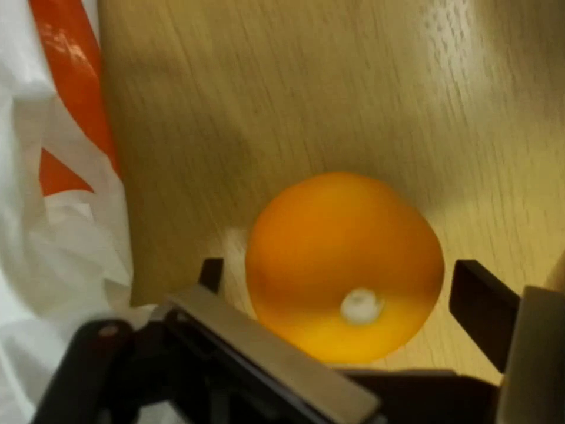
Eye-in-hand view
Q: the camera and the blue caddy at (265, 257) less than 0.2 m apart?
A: Not in the image.
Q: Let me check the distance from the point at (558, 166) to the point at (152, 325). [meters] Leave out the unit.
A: 0.191
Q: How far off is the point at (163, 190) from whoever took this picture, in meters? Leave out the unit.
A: 0.194
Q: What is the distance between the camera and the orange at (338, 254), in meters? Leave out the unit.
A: 0.141
